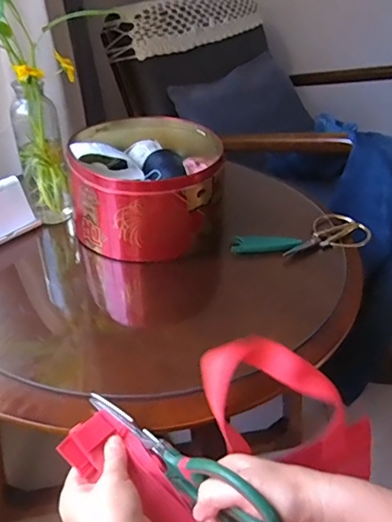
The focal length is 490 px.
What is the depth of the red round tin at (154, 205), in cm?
68.6
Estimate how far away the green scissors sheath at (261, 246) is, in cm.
65.2
